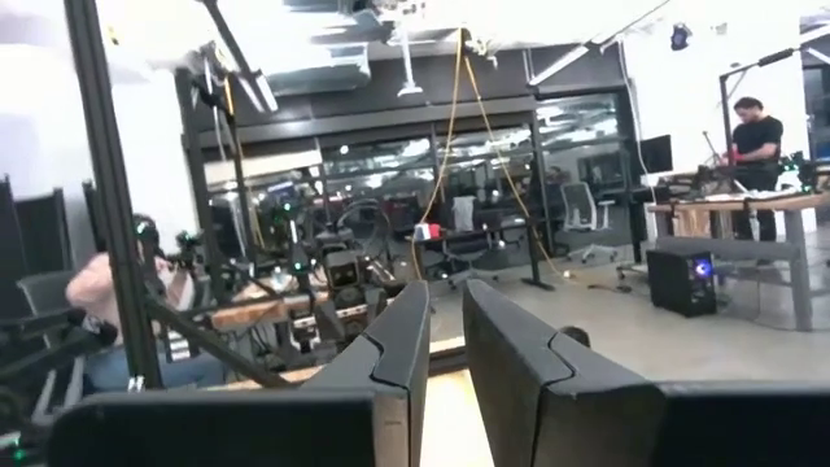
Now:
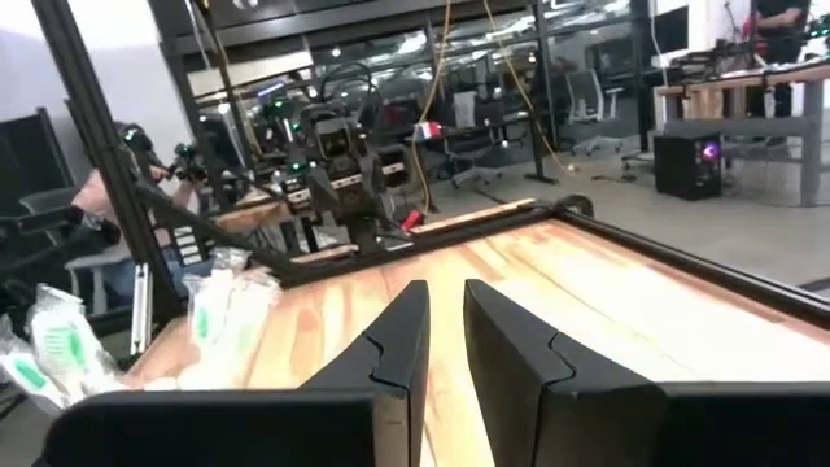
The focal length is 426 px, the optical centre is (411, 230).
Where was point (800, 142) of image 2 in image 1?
[788, 266]
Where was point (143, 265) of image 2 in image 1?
[138, 378]
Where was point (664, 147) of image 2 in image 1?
[657, 262]
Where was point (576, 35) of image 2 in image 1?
[569, 149]
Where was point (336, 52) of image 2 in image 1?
[343, 149]
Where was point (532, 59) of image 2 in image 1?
[528, 166]
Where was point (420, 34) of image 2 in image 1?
[424, 140]
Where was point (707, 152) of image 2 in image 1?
[699, 269]
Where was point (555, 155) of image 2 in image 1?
[551, 261]
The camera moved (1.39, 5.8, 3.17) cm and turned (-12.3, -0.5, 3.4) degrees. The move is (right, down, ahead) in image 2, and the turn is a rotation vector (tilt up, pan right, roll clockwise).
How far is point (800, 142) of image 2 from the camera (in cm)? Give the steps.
Match in image 1: (788, 266)
Lens distortion: small
Without the rotation = (788, 266) rotated by (12.3, 0.5, -3.4) degrees = (798, 151)
Parallax in y = 151 - 142 = 9 px, too small to triangulate
Depth: about 264.2 cm
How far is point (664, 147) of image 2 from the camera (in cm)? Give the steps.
Match in image 1: (657, 262)
Lens distortion: small
Without the rotation = (657, 262) rotated by (12.3, 0.5, -3.4) degrees = (663, 155)
Parallax in y = 155 - 147 = 8 px, too small to triangulate
Depth: about 326.0 cm
